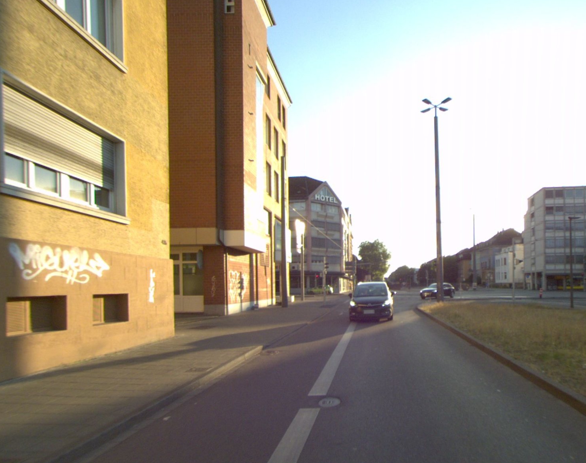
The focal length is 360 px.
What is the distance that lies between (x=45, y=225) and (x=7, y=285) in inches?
48.0

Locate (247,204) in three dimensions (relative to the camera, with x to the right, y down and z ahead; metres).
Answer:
(-1.94, -1.20, 18.72)

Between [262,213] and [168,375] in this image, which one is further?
[262,213]

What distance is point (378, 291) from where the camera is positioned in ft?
55.0

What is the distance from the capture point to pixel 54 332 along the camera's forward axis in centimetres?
717

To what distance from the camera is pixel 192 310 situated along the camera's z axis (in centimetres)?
1830

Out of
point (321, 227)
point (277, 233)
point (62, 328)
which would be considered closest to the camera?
point (62, 328)

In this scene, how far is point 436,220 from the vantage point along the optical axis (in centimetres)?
2484

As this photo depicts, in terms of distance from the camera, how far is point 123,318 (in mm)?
8718

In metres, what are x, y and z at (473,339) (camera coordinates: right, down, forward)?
(4.76, 2.80, 8.52)

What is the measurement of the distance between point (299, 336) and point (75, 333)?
6212 millimetres

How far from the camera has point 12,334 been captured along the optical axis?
658cm

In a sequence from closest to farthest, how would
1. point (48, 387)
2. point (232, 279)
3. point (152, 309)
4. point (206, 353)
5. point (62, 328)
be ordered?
1. point (48, 387)
2. point (62, 328)
3. point (206, 353)
4. point (152, 309)
5. point (232, 279)

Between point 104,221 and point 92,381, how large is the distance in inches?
130

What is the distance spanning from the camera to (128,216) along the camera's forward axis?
930 centimetres

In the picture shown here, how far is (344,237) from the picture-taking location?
231ft

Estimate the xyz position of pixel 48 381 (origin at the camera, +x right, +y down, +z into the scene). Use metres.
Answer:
(-3.88, 2.49, 6.58)

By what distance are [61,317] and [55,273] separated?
777mm

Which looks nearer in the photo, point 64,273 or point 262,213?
point 64,273

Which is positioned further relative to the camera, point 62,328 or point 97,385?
point 62,328

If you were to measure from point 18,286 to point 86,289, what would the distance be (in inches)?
51.8

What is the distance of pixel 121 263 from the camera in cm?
877

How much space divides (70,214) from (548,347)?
33.2ft
